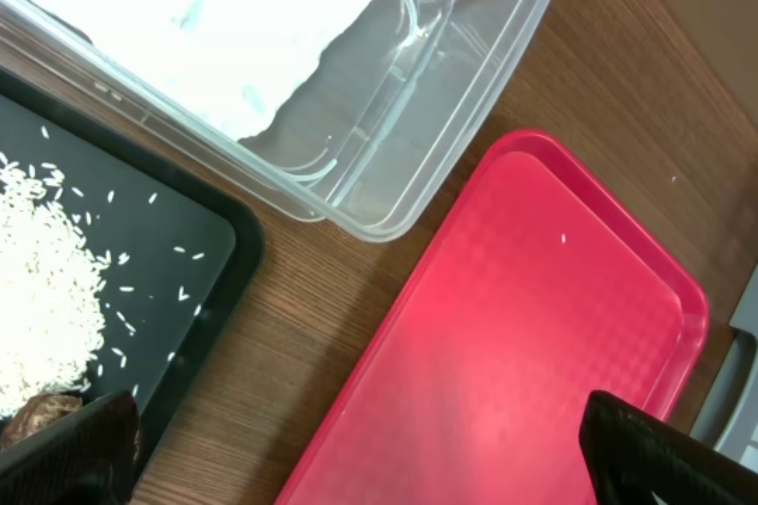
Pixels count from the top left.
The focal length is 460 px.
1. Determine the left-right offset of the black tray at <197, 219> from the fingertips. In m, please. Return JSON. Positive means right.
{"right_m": -0.095}
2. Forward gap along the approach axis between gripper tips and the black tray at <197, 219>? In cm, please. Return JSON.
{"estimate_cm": 17.0}
